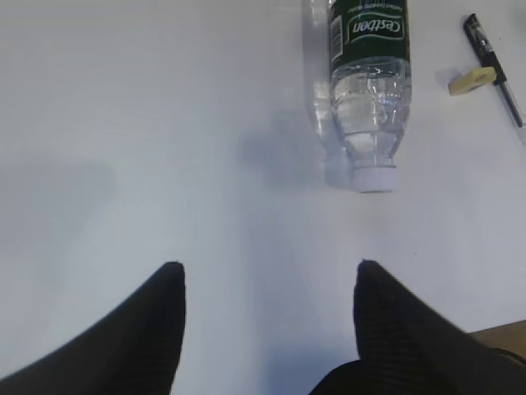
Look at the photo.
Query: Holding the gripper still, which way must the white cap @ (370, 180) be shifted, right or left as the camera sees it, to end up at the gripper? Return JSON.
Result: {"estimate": "left"}
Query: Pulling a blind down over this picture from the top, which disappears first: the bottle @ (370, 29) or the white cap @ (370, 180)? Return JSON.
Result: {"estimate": "the bottle"}
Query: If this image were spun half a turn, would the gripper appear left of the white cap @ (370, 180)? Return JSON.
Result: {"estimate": "no"}
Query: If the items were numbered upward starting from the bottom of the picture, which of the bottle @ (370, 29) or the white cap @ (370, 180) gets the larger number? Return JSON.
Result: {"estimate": "the bottle"}
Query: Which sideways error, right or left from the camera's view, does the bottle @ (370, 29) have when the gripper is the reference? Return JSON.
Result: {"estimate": "right"}
